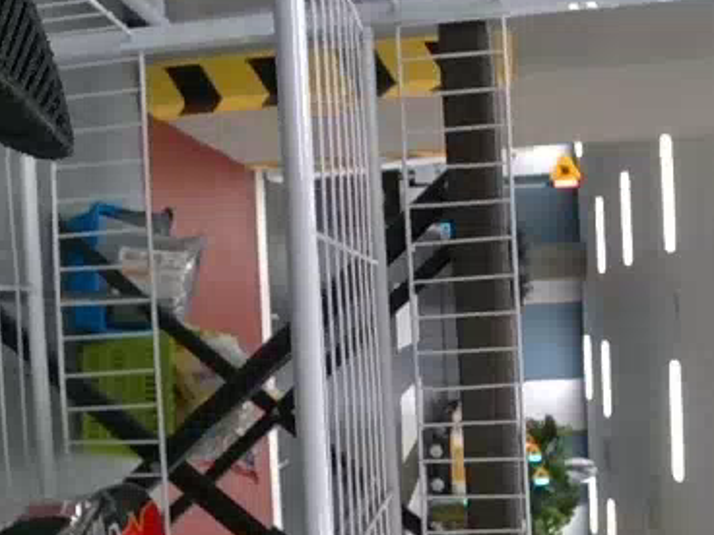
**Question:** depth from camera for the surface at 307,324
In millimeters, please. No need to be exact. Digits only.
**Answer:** 307

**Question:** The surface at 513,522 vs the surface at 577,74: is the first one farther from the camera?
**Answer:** no

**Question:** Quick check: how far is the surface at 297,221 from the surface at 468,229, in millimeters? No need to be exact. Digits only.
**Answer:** 259

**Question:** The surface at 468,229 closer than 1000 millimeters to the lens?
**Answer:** yes

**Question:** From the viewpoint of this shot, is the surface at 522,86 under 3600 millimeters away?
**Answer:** yes

